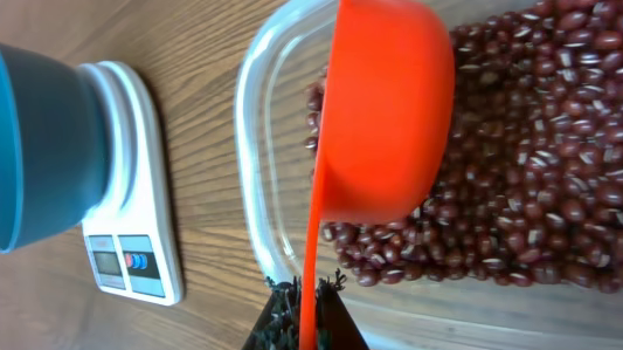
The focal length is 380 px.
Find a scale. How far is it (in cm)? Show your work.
Location: (126, 225)
Endpoints: (104, 61), (138, 298)
Apparent span = √((138 − 104)² + (298 − 61)²) = 239 px
Real span ≈ 21.4 cm
Distance = focal length × real span ÷ apparent span = 380 × 21.4 ÷ 239 = 34.0 cm
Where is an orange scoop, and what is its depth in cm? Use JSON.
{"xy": [389, 84], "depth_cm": 9.6}
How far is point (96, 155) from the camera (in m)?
0.291
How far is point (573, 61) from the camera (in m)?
0.122
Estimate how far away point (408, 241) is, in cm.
14.1
